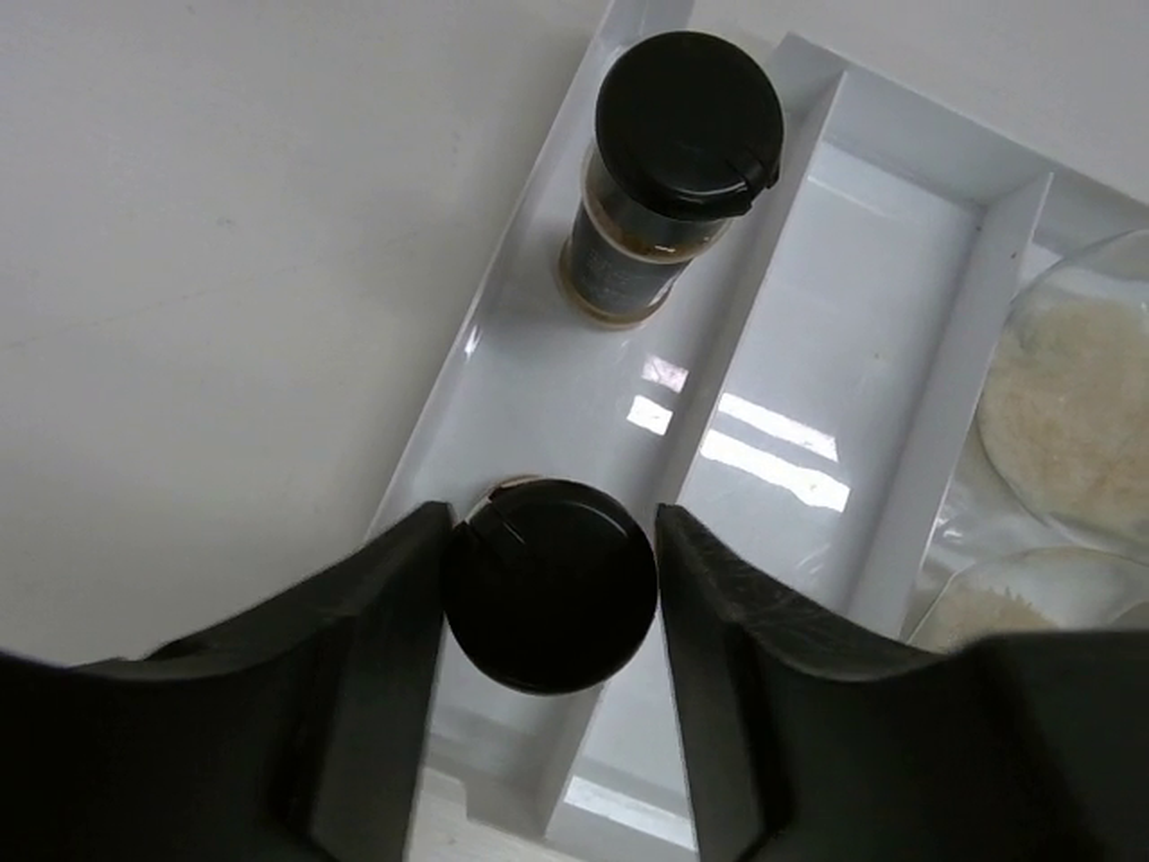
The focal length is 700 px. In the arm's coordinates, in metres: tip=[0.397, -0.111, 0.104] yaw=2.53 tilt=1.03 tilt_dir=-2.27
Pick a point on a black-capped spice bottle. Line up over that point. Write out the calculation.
Black-capped spice bottle: pixel (548, 602)
Spot straight below the gripper: (551, 517)
Offset right in the picture ≈ -0.002 m
Offset up in the picture ≈ -0.016 m
Picture right, in the arm's axes = (cos(yaw), sin(yaw)) = (cos(2.53), sin(2.53)) = (-0.819, 0.574)
Picture up, in the arm's axes = (-sin(yaw), cos(yaw)) = (-0.574, -0.819)
Move = offset right × picture right + offset up × picture up = -0.002 × (-0.819, 0.574) + (-0.016) × (-0.574, -0.819) = (0.011, 0.012) m
Goal = tip + move = (0.397, -0.111) + (0.011, 0.012) = (0.408, -0.099) m
Distance to move = √(0.011² + 0.012²) = 0.016 m
Lined up already (within 0.02 m)? 0.016 < 0.02, so yes
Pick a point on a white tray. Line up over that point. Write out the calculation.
White tray: pixel (844, 306)
Spot straight below the gripper: (551, 517)
Offset right in the picture ≈ 0.117 m
Offset up in the picture ≈ 0.079 m
Picture right, in the arm's axes = (cos(yaw), sin(yaw)) = (cos(2.53), sin(2.53)) = (-0.819, 0.574)
Picture up, in the arm's axes = (-sin(yaw), cos(yaw)) = (-0.574, -0.819)
Move = offset right × picture right + offset up × picture up = 0.117 × (-0.819, 0.574) + 0.079 × (-0.574, -0.819) = (-0.141, 0.002) m
Goal = tip + move = (0.397, -0.111) + (-0.141, 0.002) = (0.256, -0.109) m
Distance to move = √((-0.141)² + 0.002²) = 0.141 m
Lined up already (within 0.02 m)? 0.141 ≥ 0.02, so no
